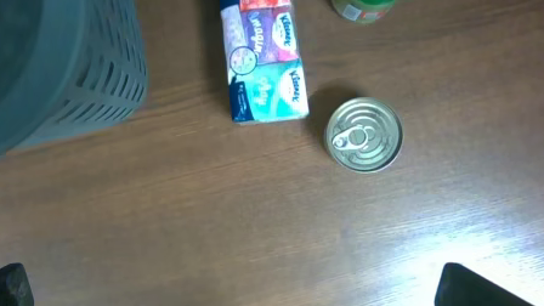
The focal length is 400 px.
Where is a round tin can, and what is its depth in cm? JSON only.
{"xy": [364, 134], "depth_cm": 39.6}
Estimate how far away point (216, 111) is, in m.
0.438
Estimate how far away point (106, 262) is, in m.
0.443
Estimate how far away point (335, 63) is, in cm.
43.0
